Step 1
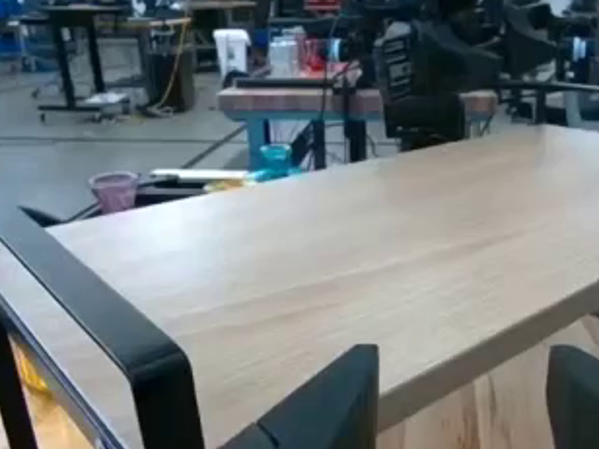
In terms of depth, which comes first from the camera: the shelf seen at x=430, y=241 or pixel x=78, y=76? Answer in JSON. {"value": "shelf seen at x=430, y=241"}
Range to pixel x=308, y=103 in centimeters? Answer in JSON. {"value_cm": 175.7}
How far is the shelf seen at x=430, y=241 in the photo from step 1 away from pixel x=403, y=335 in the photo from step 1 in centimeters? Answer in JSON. {"value_cm": 7.9}
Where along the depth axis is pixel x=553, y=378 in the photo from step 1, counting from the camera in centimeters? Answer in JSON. {"value_cm": 9.1}
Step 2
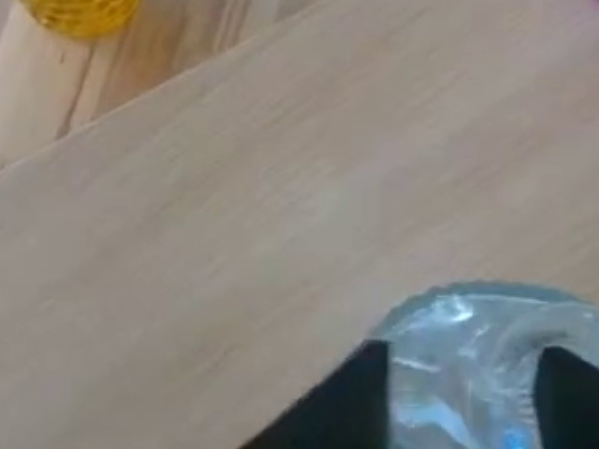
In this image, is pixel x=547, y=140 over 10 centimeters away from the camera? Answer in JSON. {"value": true}
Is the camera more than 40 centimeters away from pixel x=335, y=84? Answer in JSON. {"value": false}
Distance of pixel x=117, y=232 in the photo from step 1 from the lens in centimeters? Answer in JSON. {"value_cm": 29.0}
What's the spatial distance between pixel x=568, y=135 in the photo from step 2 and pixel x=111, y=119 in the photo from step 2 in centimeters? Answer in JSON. {"value_cm": 14.1}
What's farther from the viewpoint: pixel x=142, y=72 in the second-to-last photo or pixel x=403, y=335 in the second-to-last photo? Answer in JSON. {"value": "pixel x=142, y=72 in the second-to-last photo"}
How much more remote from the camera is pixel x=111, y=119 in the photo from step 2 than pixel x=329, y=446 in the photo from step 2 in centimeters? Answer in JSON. {"value_cm": 12.4}
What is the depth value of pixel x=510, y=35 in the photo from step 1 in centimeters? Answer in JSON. {"value_cm": 53.4}
